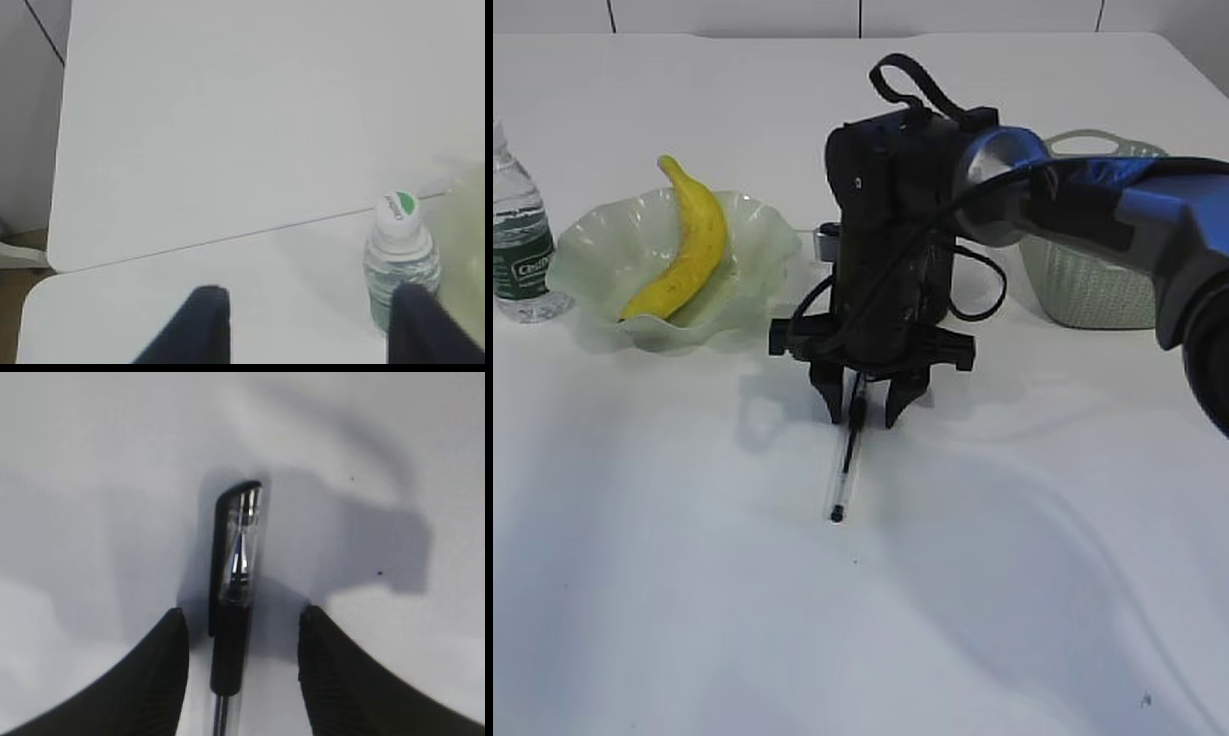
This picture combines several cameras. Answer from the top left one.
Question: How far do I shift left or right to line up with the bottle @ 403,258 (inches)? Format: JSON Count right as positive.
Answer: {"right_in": 2.9}

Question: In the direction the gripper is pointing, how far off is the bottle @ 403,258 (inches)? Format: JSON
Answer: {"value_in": 13.5}

